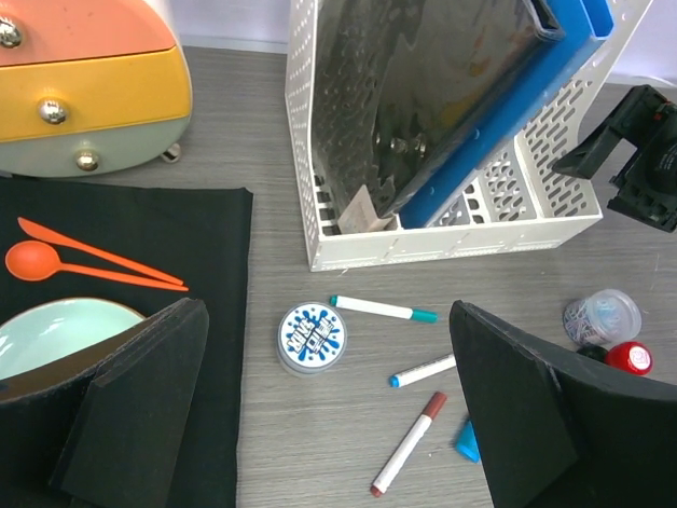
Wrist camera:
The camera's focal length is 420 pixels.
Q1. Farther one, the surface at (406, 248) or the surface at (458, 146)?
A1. the surface at (406, 248)

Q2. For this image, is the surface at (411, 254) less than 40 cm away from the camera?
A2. no

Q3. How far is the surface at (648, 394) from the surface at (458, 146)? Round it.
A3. around 29 cm

